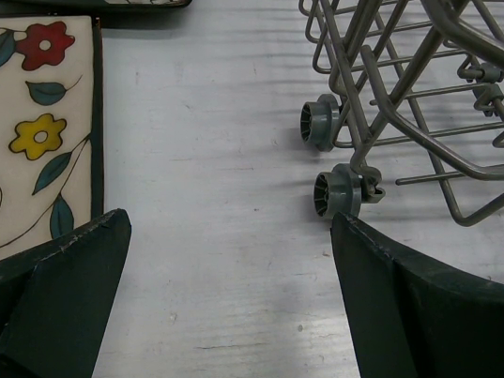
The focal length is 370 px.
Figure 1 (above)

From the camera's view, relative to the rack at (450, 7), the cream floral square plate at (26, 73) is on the left.
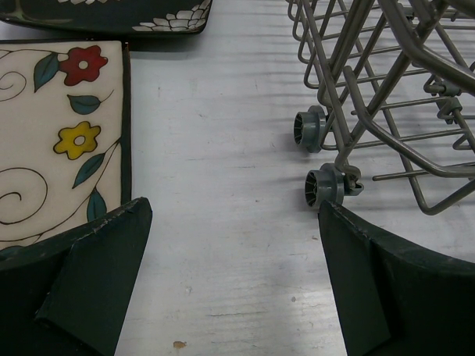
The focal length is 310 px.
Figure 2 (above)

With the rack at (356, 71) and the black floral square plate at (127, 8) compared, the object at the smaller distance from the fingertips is the rack.
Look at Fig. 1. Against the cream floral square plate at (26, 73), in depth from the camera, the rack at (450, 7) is closer.
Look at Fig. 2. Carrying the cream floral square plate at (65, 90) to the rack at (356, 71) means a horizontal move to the right in the frame.
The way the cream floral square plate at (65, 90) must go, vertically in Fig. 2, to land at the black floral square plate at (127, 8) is up.
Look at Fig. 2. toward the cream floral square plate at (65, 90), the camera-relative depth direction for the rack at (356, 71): farther
